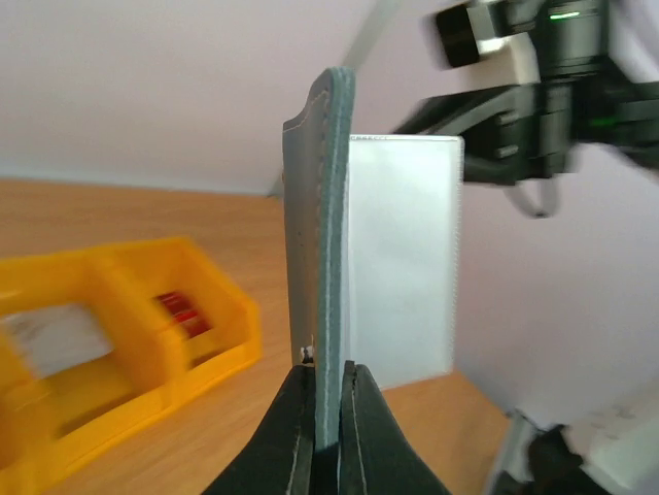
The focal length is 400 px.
Q1. What distance is the point at (141, 251) from the camera at in m?
A1. Around 0.453 metres

Q2. Depth reading at the point at (65, 368) in m?
A2. Around 0.345 metres

Q3. Tell me the distance from the camera to the point at (43, 319). (Unit: m)
A3. Around 0.368 metres

Q4. From the camera's point of view, is the point at (208, 320) or the point at (648, 153) farther away?
A4. The point at (208, 320)

